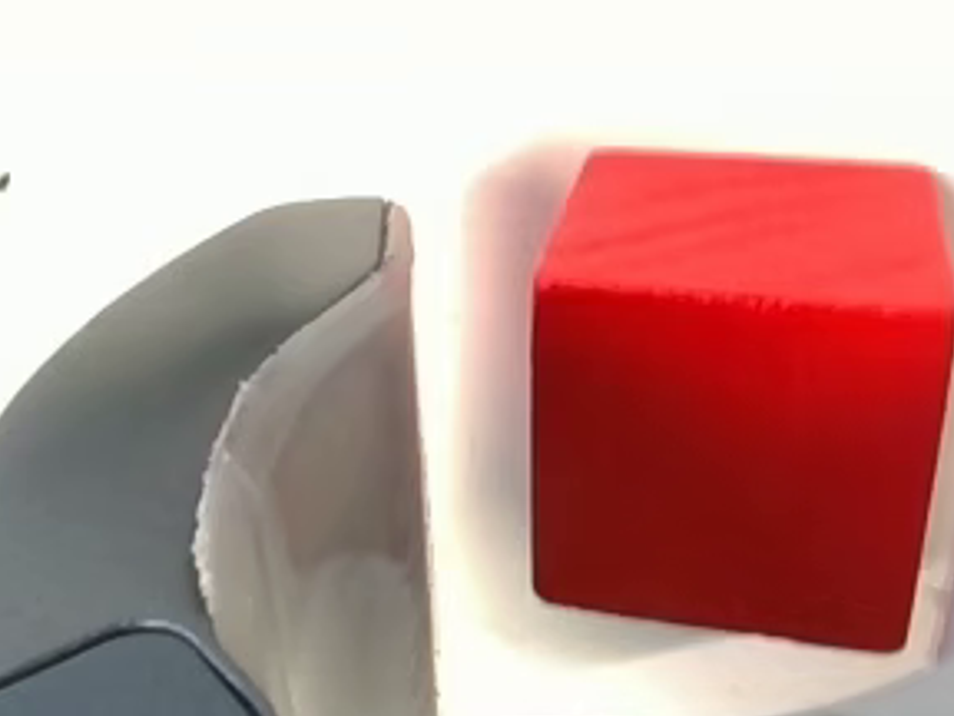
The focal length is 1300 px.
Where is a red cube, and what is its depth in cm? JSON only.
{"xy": [743, 316], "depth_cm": 12.0}
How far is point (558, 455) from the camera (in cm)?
13.2
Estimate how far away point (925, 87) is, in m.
0.14
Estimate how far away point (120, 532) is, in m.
0.08
